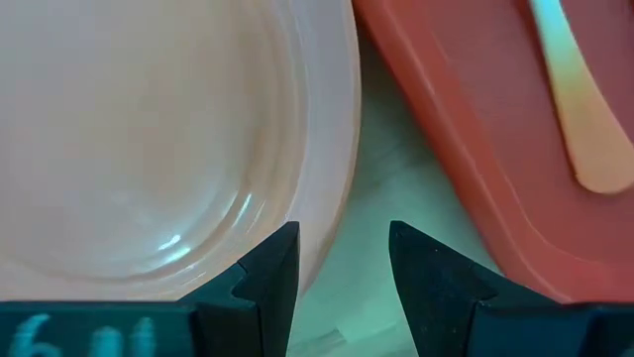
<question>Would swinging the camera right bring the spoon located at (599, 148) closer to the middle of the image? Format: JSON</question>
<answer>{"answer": "yes"}</answer>
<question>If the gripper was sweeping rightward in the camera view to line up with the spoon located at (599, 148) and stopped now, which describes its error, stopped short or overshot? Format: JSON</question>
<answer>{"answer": "stopped short"}</answer>
